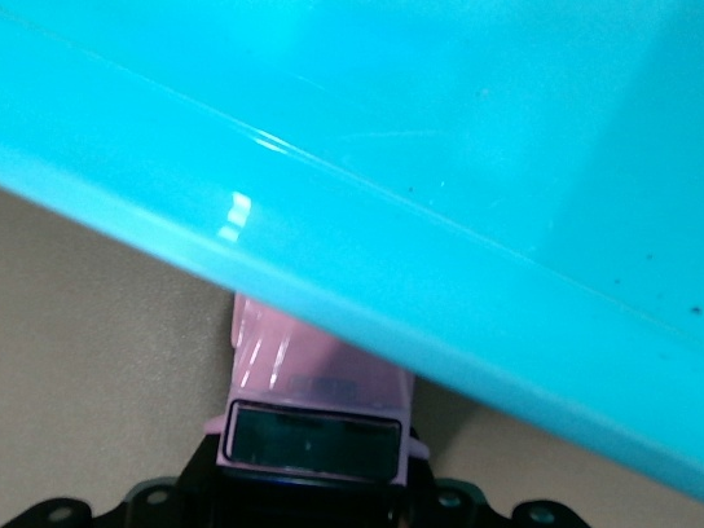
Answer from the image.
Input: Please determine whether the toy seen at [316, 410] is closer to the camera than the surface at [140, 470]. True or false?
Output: true
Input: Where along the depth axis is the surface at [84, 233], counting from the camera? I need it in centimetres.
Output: Close to 15.3 cm.
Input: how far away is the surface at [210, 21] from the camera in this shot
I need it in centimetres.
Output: Close to 13.9 cm.
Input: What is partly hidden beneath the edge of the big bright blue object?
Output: The pink toy vehicle is partly hidden beneath its edge.
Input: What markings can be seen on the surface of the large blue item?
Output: It has a few small dark specks on its shiny surface.
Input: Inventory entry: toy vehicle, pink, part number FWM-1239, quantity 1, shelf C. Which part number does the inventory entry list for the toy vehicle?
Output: FWM-1239
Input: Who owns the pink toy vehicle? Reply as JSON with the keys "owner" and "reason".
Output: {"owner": null, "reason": "The photo can't show who owns it."}
